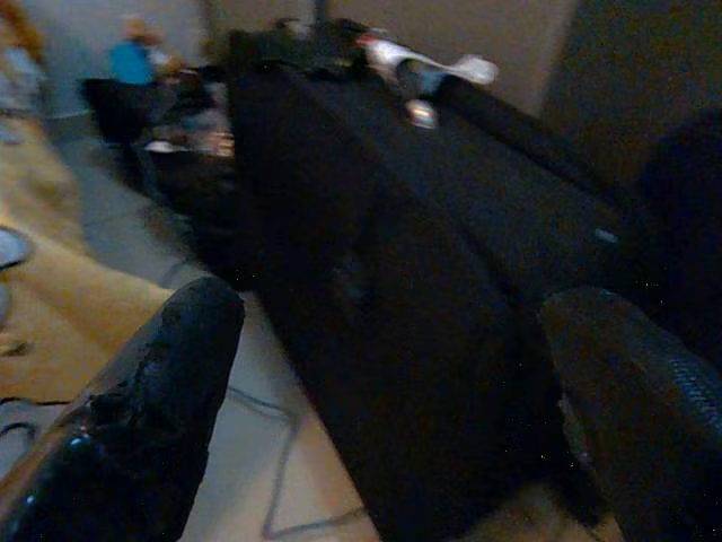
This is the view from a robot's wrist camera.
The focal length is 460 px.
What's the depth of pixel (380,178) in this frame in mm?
About 426 millimeters
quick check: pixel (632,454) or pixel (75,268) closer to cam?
Pixel (632,454)
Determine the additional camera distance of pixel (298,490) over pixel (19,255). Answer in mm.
About 350 millimeters
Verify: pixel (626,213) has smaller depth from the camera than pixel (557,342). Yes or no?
No
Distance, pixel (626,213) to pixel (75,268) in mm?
About 533 millimeters
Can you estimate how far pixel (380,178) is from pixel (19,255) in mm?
About 344 millimeters
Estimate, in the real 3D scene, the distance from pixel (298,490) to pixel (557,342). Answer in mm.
About 790 millimeters
